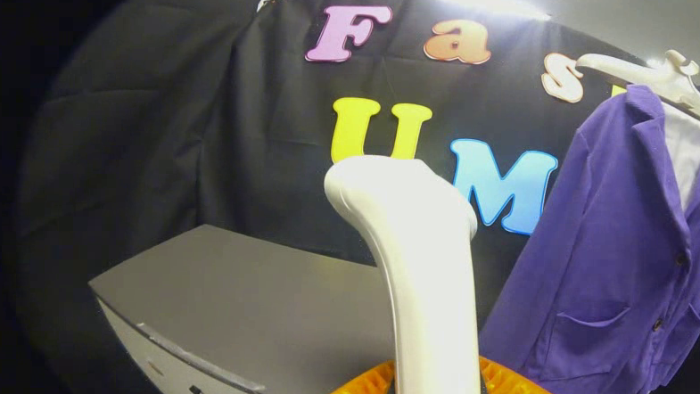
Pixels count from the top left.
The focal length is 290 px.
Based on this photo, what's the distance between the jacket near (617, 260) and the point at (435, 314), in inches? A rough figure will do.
14 inches.
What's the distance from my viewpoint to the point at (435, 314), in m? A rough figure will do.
0.10 metres.
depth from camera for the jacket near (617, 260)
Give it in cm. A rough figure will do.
25 centimetres.
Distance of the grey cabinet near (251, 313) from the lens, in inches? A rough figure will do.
12 inches.
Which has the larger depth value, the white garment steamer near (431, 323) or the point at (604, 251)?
The point at (604, 251).
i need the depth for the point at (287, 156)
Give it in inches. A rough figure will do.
37 inches.
